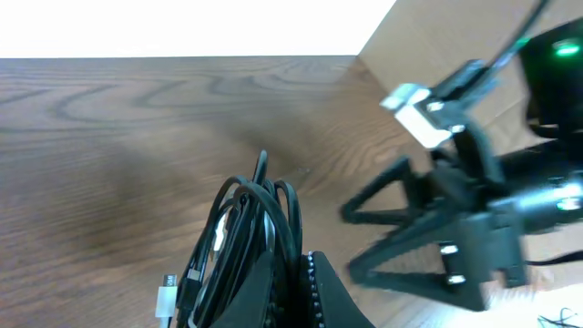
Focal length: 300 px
Depth estimate for the spot at pixel (x=424, y=183), please. Round it.
Answer:
That's 25 cm.
What's the distance between the spot at pixel (x=164, y=256) and the spot at pixel (x=125, y=44)? Round it.
Answer:
That's roughly 36 cm.
Roughly how far is the spot at pixel (x=424, y=183) from the spot at pixel (x=567, y=291) in the actual scene? Round it.
Answer:
The distance is about 77 cm.
Could you estimate how far the spot at pixel (x=125, y=44) is from the camera? Round it.
Answer:
I'd estimate 48 cm.
